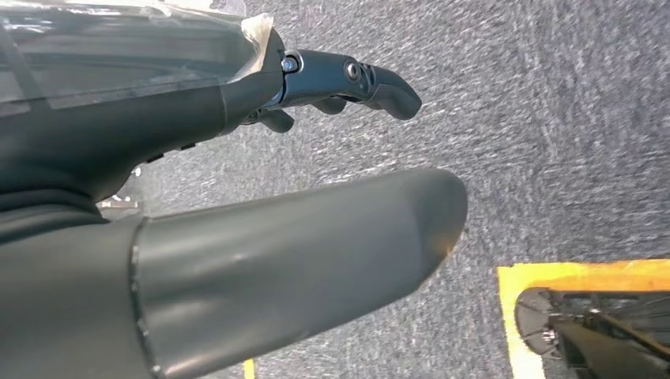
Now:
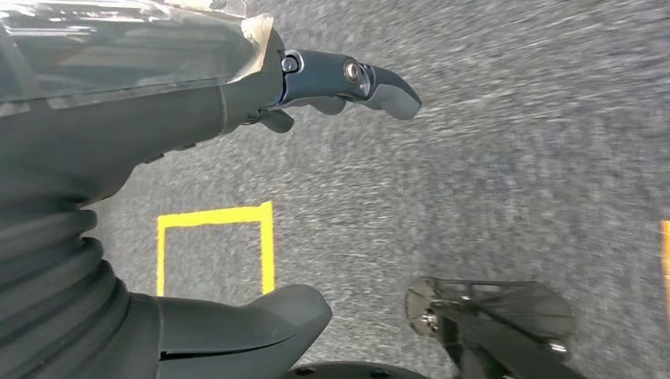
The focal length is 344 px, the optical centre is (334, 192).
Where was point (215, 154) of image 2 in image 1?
[243, 185]
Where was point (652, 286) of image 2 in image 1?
out of view
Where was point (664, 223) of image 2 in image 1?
out of view
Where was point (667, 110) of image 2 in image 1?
out of view
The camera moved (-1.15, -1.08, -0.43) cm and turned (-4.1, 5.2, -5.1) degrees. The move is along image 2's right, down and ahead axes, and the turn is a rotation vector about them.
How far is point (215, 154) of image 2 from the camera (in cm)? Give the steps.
In image 1: (243, 185)
Lens distortion: small
Without the rotation = (243, 185) rotated by (4.1, -5.2, 5.1) degrees = (210, 150)
Parallax in x = 210 - 215 = -5 px, too small to triangulate
Depth by eye ≈ 95.7 cm
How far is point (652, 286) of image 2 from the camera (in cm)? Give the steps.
In image 1: out of view, so can't triangulate
Depth by eye ≈ 45.6 cm
